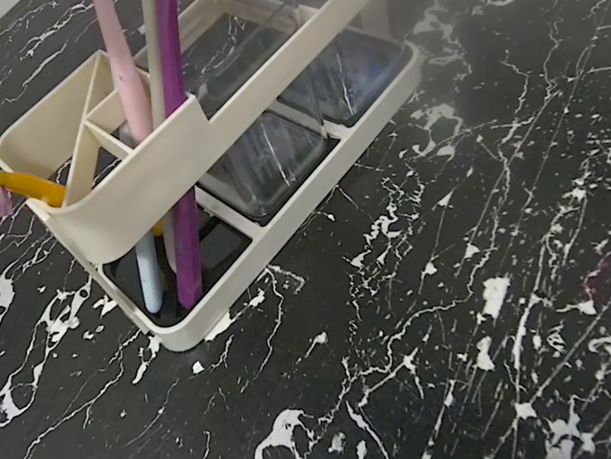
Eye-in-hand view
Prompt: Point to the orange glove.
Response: No orange glove in this image

Prompt: Where in the image do you see the toothbrush holder, and how far from the camera (in cm)?
Response: (135, 189), 22 cm

